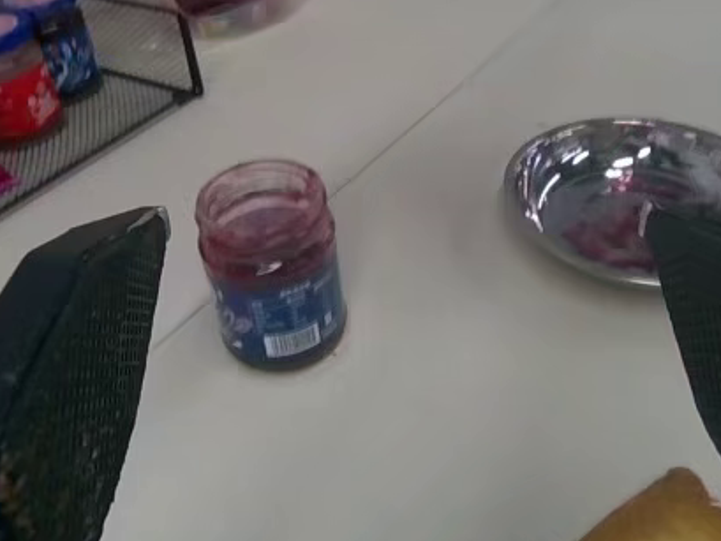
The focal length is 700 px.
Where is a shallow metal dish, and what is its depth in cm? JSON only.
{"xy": [584, 182], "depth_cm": 38.3}
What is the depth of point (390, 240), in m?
0.37
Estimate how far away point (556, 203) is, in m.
0.37
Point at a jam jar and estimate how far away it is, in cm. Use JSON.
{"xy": [267, 226], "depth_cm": 27.0}
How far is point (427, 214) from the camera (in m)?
0.39
